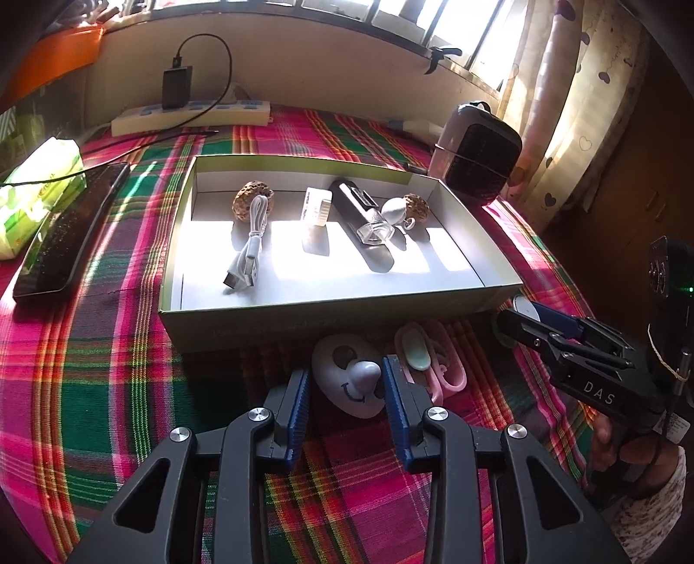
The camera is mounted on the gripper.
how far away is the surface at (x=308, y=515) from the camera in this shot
~3.4 in

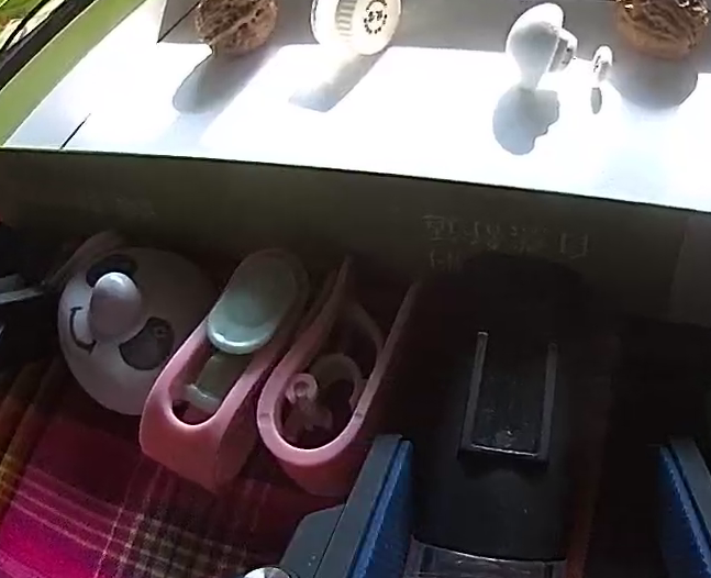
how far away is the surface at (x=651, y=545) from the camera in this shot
~4.3 in

